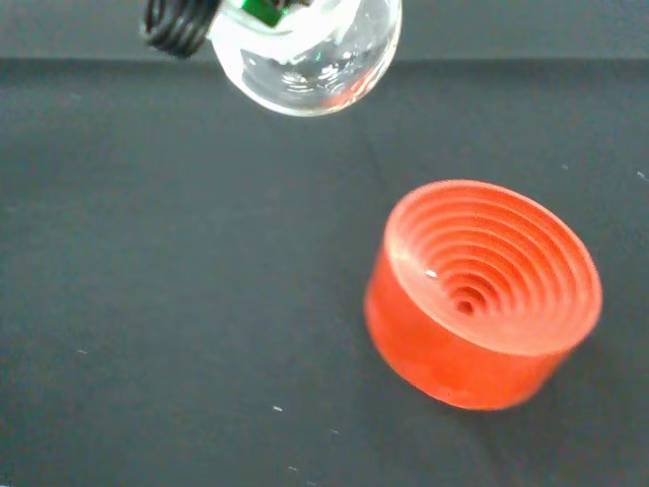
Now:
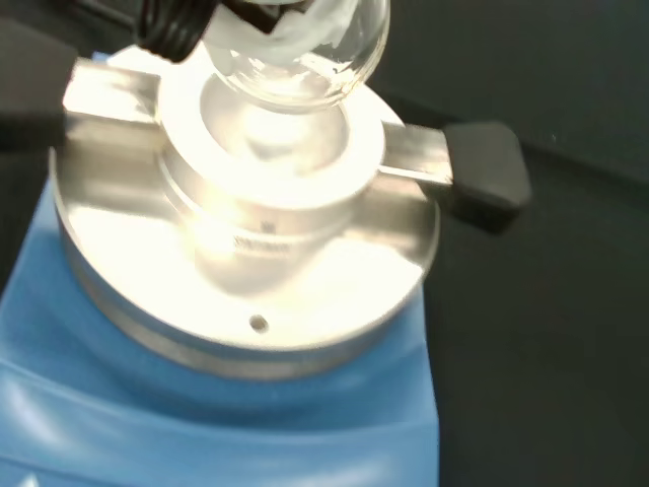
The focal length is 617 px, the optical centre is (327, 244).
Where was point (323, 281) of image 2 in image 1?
out of view
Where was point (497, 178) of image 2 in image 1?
out of view
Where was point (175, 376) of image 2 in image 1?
out of view
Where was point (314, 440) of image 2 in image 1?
out of view
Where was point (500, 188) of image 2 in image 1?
out of view
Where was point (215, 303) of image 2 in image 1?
out of view
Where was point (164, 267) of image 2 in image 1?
out of view
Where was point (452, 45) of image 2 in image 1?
out of view
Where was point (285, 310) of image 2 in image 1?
out of view
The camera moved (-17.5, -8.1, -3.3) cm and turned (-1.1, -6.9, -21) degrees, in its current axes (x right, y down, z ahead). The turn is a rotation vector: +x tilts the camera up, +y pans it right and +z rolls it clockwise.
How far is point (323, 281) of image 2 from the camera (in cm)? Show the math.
Same point in image 1: out of view, so can't triangulate
Depth ≈ 21.3 cm
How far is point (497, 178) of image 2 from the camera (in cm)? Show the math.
Same point in image 1: out of view, so can't triangulate
Depth ≈ 22.4 cm
